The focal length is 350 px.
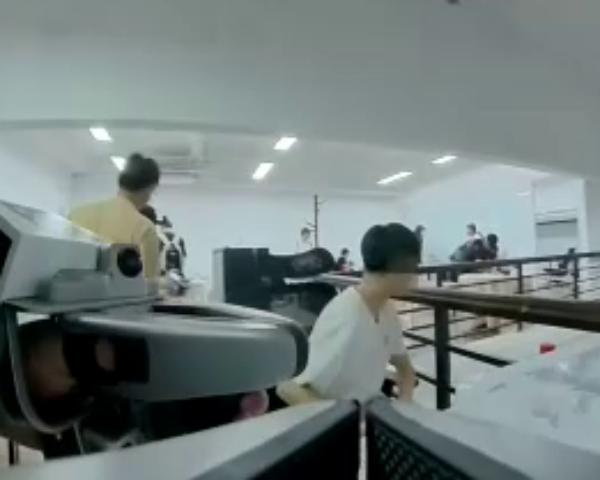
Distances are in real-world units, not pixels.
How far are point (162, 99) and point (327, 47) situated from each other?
1.406 m

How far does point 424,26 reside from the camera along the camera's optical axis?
9.392ft

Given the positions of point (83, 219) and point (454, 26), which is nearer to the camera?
point (83, 219)

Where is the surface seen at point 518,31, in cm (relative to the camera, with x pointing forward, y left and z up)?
(276.8, -217.4, 219.0)

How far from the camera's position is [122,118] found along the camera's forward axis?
2306 millimetres

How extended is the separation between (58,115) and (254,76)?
1.447m

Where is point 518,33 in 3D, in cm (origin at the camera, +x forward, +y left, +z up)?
(281.2, -220.4, 219.4)

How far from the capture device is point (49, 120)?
216.4 centimetres

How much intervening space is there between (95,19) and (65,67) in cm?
42.3

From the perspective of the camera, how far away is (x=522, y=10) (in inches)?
98.32

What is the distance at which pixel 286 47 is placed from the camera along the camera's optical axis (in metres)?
2.608

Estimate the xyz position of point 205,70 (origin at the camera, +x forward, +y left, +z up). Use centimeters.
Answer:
(245.4, 73.6, 126.1)

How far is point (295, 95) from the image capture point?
2.676m

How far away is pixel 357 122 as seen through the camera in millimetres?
2872

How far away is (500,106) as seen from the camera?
3278 millimetres

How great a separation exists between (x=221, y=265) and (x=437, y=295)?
128.3 cm

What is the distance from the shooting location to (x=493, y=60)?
3.101 m

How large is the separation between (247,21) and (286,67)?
486mm

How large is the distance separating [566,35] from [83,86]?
14.652ft
